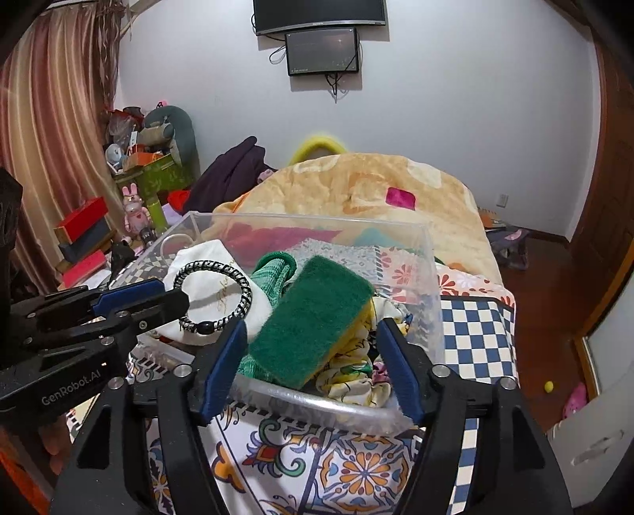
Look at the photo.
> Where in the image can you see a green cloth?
(274,269)
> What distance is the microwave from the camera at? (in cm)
I can't spot any microwave.
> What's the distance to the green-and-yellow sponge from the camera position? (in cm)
Approximately 11.0 centimetres.
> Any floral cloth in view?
Yes.
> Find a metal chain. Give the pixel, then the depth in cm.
I can't find the metal chain in this picture.
